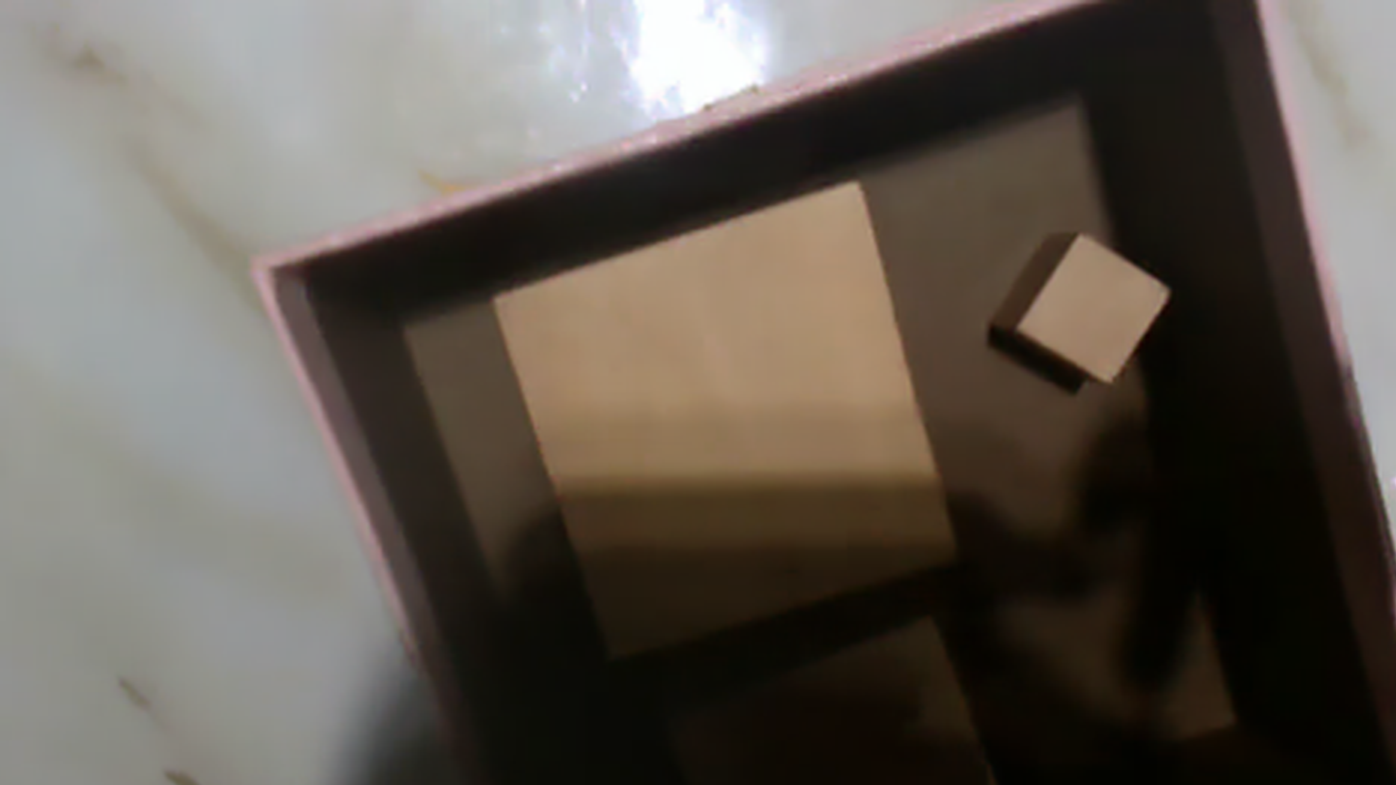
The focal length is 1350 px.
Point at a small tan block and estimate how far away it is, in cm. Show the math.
Pixel: (1084, 302)
Edges: (1051, 355), (1115, 255)
Size in pixels = √((1115 - 1051)² + (355 - 255)²) = 119 px
True size ≈ 2.0 cm
Distance from the camera = focal length × true size / size in pixels = 1350 × 2.0 / 119 = 22.7 cm
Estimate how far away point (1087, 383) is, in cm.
27.1
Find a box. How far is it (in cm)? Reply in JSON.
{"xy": [1164, 607], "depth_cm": 28.0}
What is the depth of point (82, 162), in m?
0.256
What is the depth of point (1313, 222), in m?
0.193
